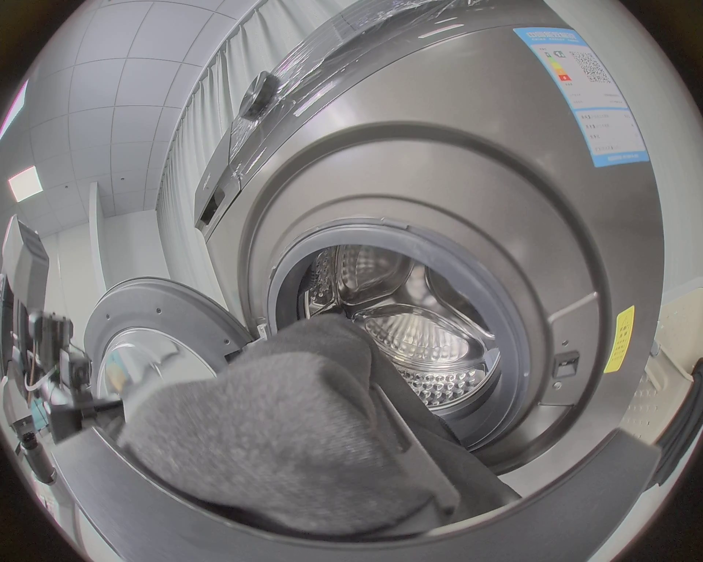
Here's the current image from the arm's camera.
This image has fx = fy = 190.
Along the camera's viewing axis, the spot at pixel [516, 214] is 3.6 inches out.
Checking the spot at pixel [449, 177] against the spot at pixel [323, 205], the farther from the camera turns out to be the spot at pixel [323, 205].
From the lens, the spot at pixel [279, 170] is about 6.6 inches away.
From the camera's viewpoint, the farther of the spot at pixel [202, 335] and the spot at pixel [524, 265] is the spot at pixel [202, 335].
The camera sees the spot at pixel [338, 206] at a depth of 6.3 inches.
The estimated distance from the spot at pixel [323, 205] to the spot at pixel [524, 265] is 6.6 inches.
